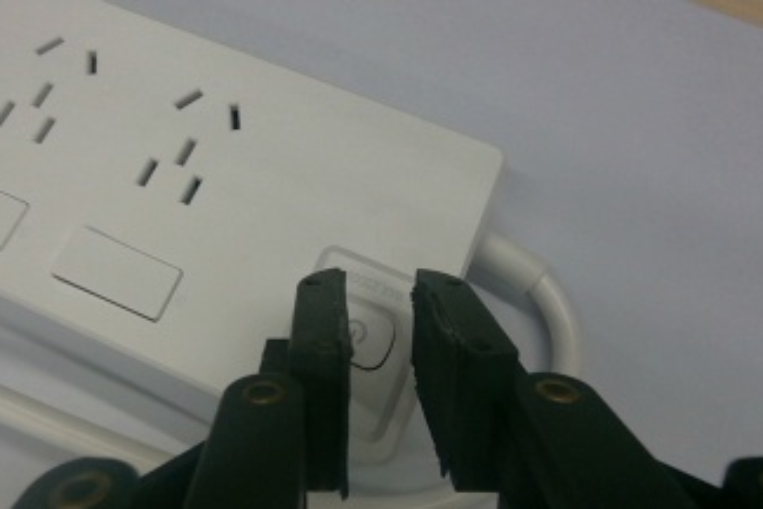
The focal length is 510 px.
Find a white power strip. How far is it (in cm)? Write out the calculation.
Position in the image: (100, 175)
Edge pixels: (70, 351), (189, 33)
Apparent size = sqrt((189 - 70)^2 + (351 - 33)^2) = 340 px
True size: about 9.2 cm
Distance from the camera = focal length * true size / apparent size = 510 * 9.2 / 340 = 13.8 cm
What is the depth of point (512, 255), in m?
0.134
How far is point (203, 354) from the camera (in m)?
0.116
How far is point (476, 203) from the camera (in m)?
0.126
